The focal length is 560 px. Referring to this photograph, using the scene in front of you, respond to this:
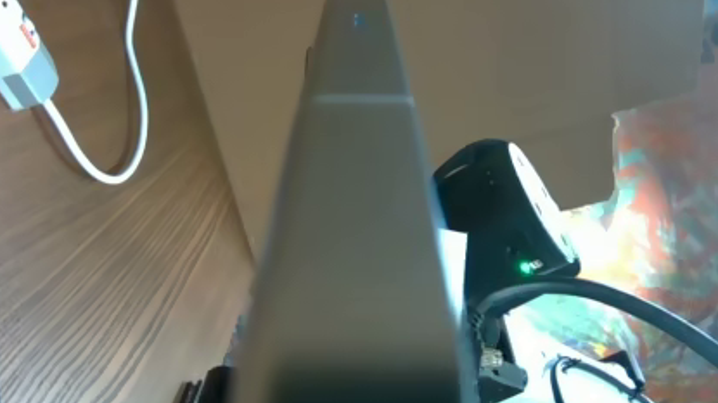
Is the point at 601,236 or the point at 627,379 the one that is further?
the point at 601,236

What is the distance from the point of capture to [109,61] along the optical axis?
2.039ft

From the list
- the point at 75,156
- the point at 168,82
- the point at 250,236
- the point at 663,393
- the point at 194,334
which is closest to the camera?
the point at 75,156

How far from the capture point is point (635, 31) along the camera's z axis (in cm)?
86.4

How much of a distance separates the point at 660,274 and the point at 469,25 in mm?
2231

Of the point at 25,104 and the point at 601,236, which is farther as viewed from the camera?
the point at 601,236

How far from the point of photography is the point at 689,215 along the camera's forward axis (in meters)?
2.519

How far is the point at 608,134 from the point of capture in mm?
916

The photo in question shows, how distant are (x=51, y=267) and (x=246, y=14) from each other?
53.9 cm

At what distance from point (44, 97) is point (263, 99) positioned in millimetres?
479

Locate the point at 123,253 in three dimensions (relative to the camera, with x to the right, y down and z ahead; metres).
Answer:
(-0.239, 0.053, 0.565)

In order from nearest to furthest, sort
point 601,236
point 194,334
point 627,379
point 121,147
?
1. point 627,379
2. point 121,147
3. point 194,334
4. point 601,236

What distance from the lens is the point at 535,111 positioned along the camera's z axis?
0.900 meters

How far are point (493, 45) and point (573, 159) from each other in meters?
0.231

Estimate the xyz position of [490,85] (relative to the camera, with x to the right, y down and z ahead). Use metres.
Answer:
(0.204, -0.178, 0.886)

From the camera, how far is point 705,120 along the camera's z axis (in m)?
2.387

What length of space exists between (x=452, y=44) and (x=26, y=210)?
0.637 meters

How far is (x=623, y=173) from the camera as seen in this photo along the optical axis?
2473 mm

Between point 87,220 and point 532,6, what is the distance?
2.233 ft

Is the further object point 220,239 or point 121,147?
point 220,239

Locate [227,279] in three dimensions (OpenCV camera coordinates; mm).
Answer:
(-203, 121, 861)

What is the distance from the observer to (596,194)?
0.949m

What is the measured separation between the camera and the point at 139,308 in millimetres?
573
